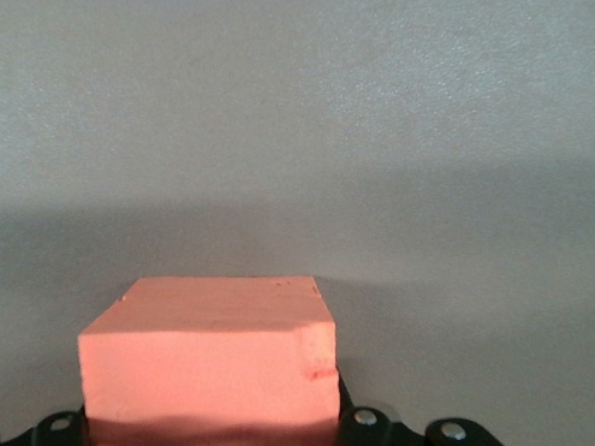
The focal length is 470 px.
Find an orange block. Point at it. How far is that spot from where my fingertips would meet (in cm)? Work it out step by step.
Where the fingertips would meet: at (225, 369), depth ≈ 16.4 cm
Orange block: at (212, 378), depth ≈ 10.9 cm
Ahead = object depth - fingertip depth = 10.9 - 16.4 = -5.5 cm
Right of the fingertips ≈ 0.0 cm
Down from the fingertips ≈ -1.8 cm
Distance = sqrt(ahead^2 + right^2 + down^2) = sqrt((-5.5)^2 + 0.0^2 + (-1.8)^2) = 5.8 cm
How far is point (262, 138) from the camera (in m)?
0.16
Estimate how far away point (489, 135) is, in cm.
16.2
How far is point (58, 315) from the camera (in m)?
0.17
